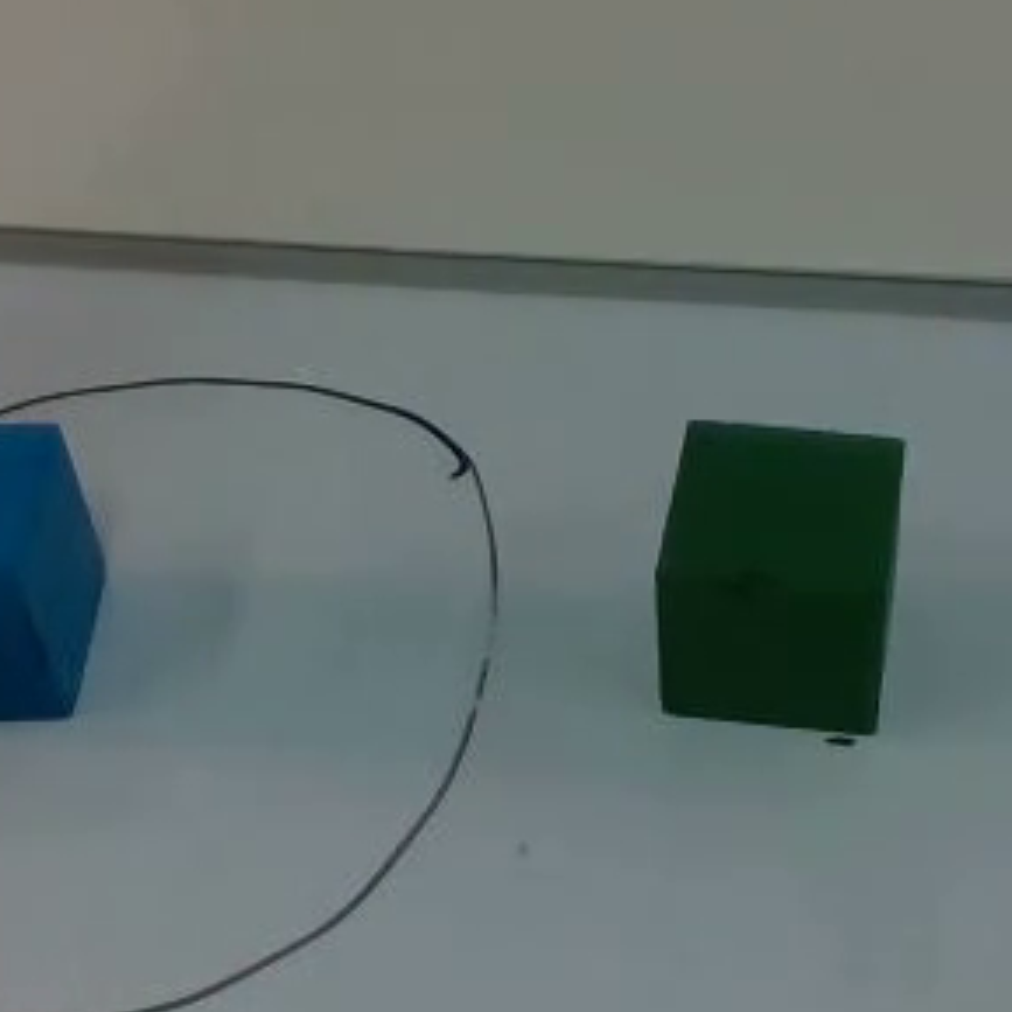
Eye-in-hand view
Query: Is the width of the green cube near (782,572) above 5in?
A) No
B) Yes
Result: A)
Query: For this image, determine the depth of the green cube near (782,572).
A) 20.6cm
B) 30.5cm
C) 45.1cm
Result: C)
